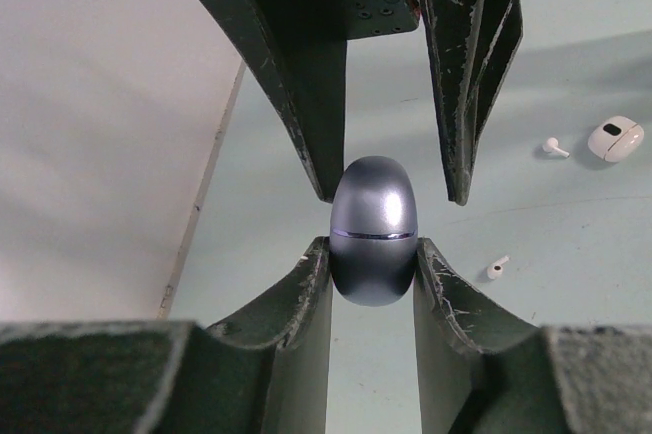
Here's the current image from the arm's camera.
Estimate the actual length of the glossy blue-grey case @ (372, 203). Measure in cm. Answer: 4.7 cm
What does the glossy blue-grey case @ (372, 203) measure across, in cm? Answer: 2.6 cm
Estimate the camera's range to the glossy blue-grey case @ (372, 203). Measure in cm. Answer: 12.5 cm
